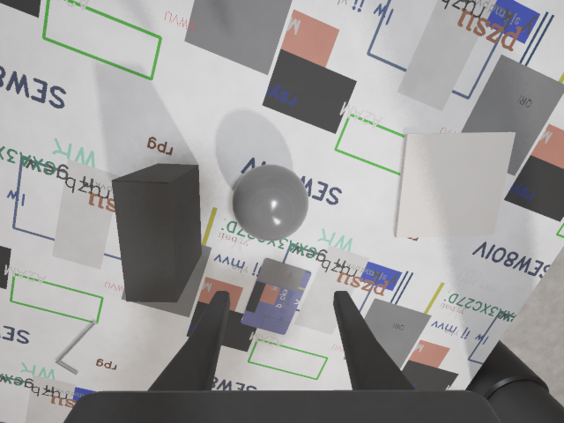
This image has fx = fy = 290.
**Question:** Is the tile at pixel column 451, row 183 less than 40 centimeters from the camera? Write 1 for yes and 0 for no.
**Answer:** 1

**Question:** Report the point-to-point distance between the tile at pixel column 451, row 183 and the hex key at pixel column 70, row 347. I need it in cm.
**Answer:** 44.2

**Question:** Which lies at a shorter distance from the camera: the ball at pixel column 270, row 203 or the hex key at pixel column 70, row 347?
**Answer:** ball

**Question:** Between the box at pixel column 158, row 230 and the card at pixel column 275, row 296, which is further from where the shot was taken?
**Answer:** card

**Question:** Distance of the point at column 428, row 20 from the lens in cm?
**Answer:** 24.7

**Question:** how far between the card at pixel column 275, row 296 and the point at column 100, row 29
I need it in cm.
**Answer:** 29.3

